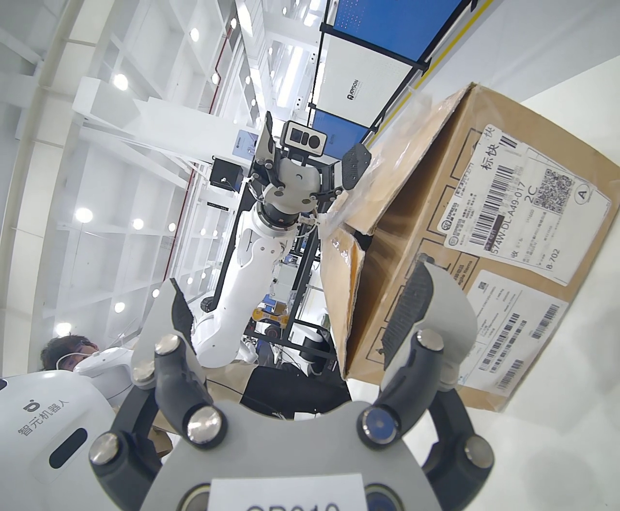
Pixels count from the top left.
* **the shipping labels at 529,192 camera range (inches):** 6.4
* **more distant: the point at 380,278 or the point at 409,333:** point at 380,278
* **estimated 3D distance, the point at 540,45 to the shipping labels at 529,192 (inches):** 63.7
* **the point at 540,45 camera distance (inches):** 39.3
* **the point at 249,388 depth value (inches):** 37.1
* **measured depth of the point at 472,122 (inches):** 5.9
* **farther from viewpoint the point at 231,289 vs the point at 170,309:** point at 231,289
